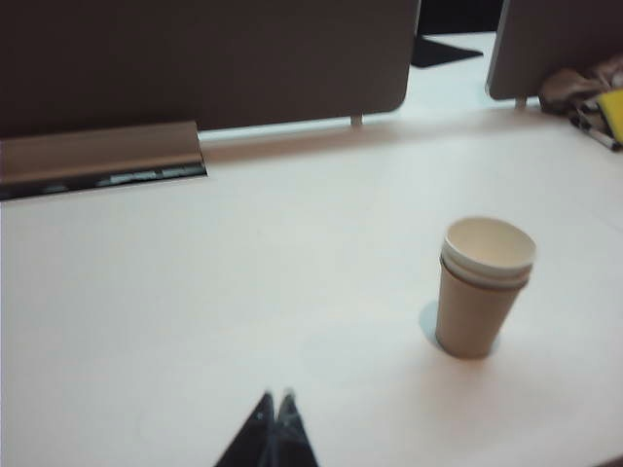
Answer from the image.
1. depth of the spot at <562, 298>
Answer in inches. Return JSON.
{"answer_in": 18.9}
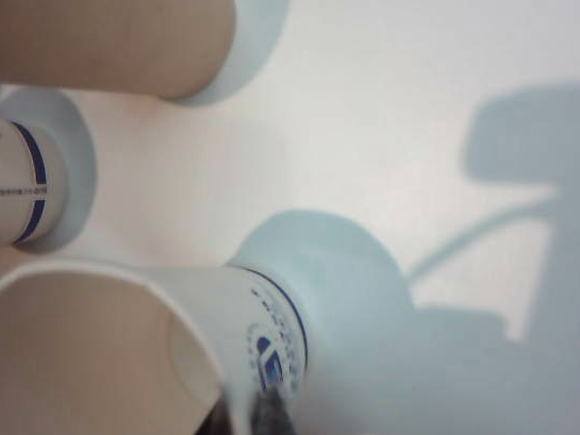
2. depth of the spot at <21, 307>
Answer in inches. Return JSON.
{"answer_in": 4.4}
